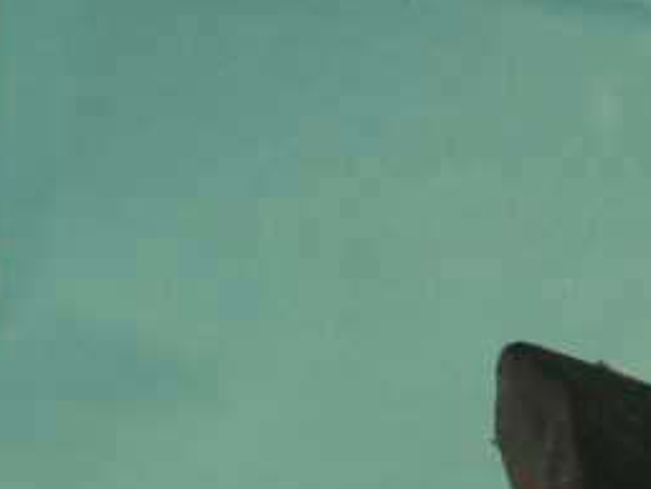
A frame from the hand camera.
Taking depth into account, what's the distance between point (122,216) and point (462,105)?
3.1 in
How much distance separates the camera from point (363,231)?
14.3 in
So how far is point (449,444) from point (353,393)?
1.0 in
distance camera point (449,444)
14.7 in
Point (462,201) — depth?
14.1 in
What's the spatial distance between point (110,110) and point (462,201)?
3.1 in
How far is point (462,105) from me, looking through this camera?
13.9 in
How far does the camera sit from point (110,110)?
14.2 in
